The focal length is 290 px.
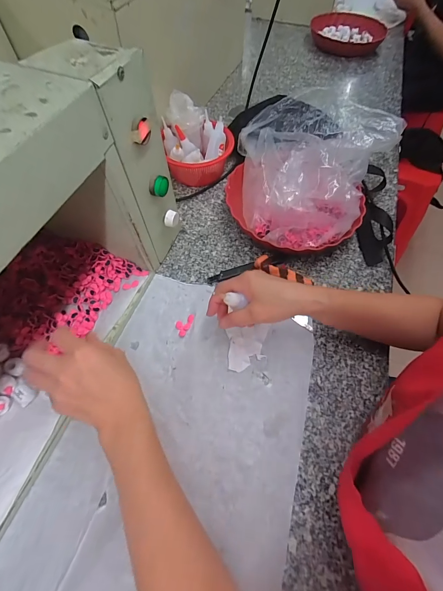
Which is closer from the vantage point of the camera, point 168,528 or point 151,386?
point 168,528

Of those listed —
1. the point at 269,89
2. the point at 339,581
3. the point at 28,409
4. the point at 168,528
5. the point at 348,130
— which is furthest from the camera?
the point at 269,89

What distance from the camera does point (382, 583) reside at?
0.593ft

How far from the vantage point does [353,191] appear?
461 mm

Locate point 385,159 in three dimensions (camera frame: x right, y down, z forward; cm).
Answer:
(37.0, -30.9, 61.3)

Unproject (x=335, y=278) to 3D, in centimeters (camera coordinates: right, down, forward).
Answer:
(19.4, -3.1, 48.1)

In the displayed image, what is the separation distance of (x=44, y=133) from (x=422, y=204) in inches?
47.49

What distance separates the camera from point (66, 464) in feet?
1.221

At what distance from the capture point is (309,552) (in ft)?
1.073

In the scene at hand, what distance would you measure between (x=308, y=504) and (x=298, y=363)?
0.157 m

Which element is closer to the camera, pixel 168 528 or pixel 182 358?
pixel 168 528

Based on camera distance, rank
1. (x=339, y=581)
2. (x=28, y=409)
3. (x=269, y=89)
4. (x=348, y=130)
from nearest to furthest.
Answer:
(x=339, y=581), (x=28, y=409), (x=348, y=130), (x=269, y=89)

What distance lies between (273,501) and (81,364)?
10.28 inches

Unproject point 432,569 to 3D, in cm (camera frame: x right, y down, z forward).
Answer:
(11.4, 14.6, 16.3)

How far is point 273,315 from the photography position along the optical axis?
0.341m

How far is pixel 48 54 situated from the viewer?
10.51 inches

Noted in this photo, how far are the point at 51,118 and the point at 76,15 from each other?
30.4 cm

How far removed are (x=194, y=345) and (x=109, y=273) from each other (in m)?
0.176

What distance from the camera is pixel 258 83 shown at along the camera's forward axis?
766 mm

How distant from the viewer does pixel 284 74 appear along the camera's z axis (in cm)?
79.7

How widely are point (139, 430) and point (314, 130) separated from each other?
554 mm

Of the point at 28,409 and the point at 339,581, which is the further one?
the point at 28,409

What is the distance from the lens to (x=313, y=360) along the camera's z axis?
418 millimetres
